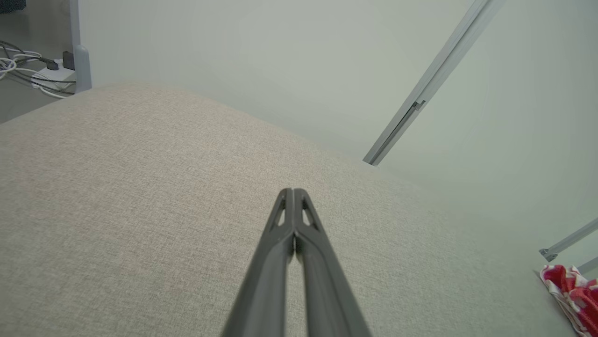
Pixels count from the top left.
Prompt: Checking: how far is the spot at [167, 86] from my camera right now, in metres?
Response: Its depth is about 0.414 m.

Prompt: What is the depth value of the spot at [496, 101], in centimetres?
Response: It's 69.2 cm away.

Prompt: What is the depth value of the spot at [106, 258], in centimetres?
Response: Its depth is about 16.8 cm.

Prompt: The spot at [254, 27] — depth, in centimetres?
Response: Looks like 60.1 cm.

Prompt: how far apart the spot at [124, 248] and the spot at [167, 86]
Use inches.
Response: Roughly 13.5 in in a straight line.

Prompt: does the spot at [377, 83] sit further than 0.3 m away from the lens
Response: yes

